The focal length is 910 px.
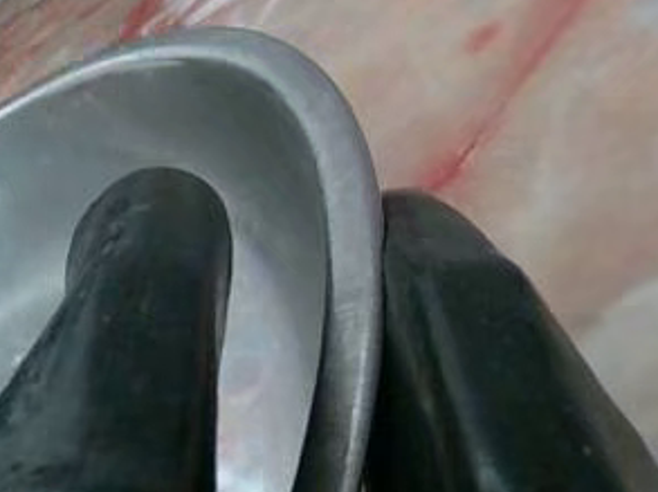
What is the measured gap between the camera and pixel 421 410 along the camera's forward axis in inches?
2.53

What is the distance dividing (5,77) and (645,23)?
0.405 m

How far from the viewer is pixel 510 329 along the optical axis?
0.071 m

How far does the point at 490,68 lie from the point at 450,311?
0.172 m

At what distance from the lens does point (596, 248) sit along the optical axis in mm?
168

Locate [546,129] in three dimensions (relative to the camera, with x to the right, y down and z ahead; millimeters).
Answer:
(46, -25, 203)

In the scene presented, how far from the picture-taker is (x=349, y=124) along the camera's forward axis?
10.7cm

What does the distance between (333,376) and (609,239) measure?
0.107m

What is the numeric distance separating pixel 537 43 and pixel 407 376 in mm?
177

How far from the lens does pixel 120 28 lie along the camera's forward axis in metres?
0.444

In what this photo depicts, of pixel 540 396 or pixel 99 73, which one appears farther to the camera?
pixel 99 73

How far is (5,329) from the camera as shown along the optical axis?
0.195 metres

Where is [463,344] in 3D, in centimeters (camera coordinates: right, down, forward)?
(1.0, 0.7, 6.7)

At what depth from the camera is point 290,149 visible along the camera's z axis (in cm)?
12.0

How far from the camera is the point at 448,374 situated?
64 millimetres

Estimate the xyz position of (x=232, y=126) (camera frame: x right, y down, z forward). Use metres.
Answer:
(-0.015, -0.018, 0.141)

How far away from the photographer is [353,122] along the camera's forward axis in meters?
0.108

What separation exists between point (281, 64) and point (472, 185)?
8.8cm

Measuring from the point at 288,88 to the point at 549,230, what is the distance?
7.8cm
